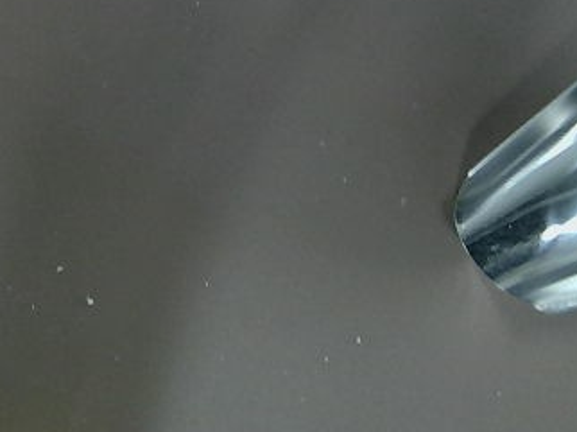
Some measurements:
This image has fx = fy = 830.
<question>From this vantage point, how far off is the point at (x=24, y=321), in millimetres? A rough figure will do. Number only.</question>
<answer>365</answer>
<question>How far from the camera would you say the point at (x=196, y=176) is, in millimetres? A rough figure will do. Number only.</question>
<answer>364</answer>
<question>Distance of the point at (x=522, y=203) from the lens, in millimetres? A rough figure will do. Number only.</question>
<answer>354</answer>
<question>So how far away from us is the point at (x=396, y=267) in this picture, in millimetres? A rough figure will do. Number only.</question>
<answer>371</answer>
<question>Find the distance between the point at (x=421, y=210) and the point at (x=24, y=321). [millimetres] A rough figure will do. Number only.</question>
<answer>182</answer>
